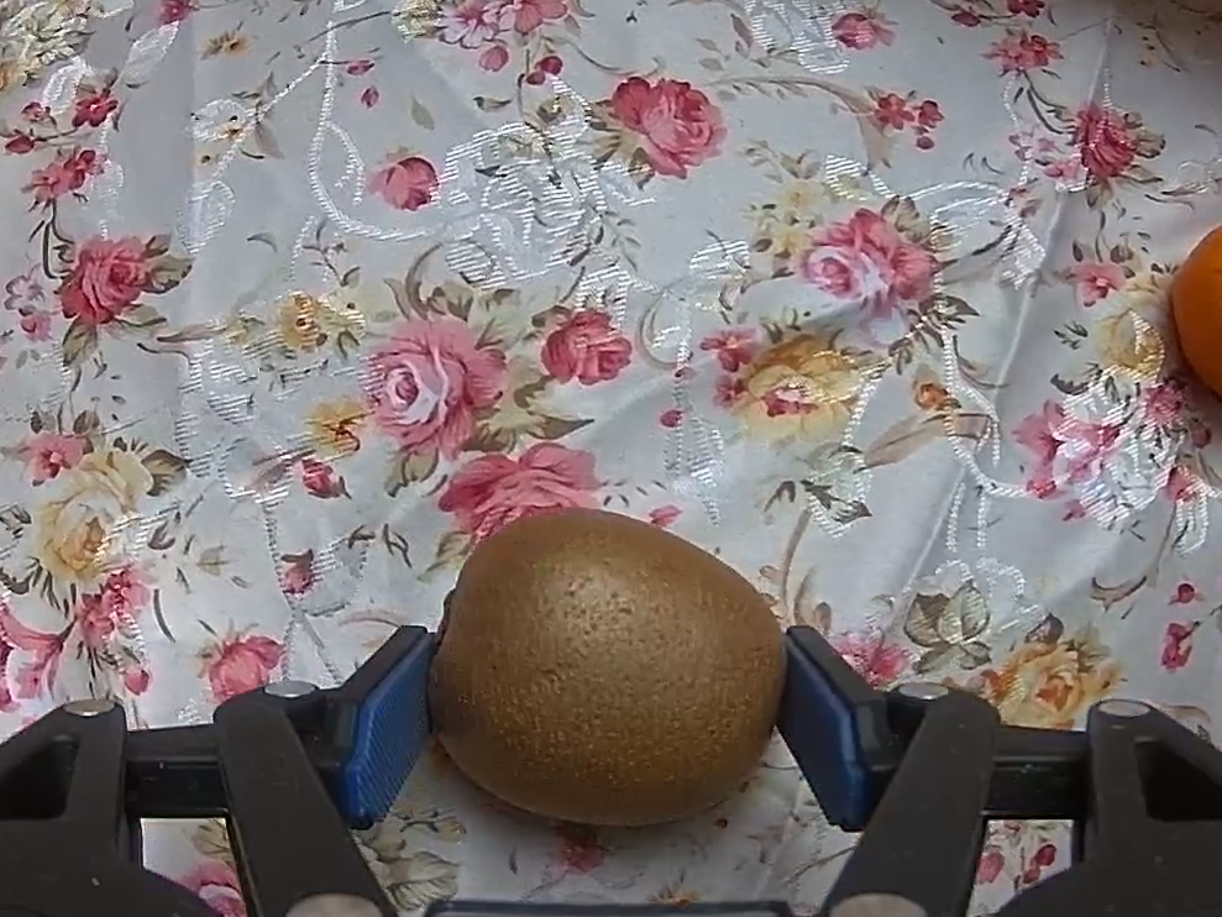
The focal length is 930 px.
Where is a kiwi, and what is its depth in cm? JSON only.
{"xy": [604, 672], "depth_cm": 12.1}
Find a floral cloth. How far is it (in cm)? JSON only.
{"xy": [227, 120], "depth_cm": 19.1}
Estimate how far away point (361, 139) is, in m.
0.19
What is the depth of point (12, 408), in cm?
17.5
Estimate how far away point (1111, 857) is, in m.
0.06
